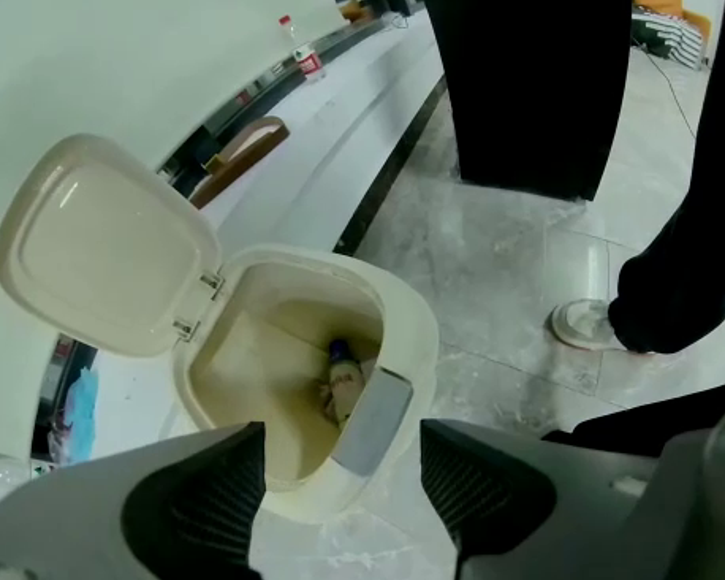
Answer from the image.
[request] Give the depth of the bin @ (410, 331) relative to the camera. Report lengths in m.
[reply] 0.164 meters
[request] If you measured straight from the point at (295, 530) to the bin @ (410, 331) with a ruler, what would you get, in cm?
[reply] 59.4 centimeters
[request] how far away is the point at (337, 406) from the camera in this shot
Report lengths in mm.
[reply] 432 millimeters
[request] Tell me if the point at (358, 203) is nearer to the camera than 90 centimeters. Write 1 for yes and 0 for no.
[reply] 1
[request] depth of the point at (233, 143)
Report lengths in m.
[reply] 0.534 meters
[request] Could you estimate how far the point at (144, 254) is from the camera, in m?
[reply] 0.197 meters
